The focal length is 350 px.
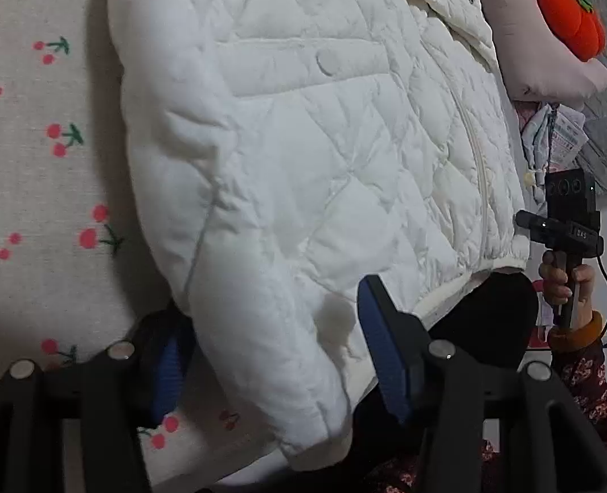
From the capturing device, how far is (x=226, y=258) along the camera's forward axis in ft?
0.270

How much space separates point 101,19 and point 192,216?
77 millimetres

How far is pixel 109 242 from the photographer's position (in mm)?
94

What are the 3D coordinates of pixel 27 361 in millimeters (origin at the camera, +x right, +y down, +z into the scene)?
(-68, 32, 64)

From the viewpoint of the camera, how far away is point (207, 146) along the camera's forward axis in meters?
0.075

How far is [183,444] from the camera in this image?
0.111 meters

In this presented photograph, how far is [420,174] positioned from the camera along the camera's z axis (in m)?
0.194

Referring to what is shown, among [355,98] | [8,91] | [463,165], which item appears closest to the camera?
[8,91]

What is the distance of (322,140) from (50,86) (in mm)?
99

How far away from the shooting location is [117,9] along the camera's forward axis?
0.233 ft

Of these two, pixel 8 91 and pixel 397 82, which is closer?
pixel 8 91

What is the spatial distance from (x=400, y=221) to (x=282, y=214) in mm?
76

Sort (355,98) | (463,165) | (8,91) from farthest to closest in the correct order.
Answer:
(463,165), (355,98), (8,91)

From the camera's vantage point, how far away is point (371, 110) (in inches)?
6.16

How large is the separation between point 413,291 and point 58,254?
153mm

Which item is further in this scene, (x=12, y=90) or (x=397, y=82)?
(x=397, y=82)

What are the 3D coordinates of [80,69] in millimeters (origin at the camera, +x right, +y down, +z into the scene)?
(-69, -53, 81)

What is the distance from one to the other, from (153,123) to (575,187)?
0.482 meters

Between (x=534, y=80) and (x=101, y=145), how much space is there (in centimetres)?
90.1

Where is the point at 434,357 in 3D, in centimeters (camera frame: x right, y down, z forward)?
(3.3, 2.9, 8.2)

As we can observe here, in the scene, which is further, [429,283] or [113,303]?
[429,283]

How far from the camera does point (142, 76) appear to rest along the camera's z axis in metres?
0.072

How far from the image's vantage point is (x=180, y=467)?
0.112m
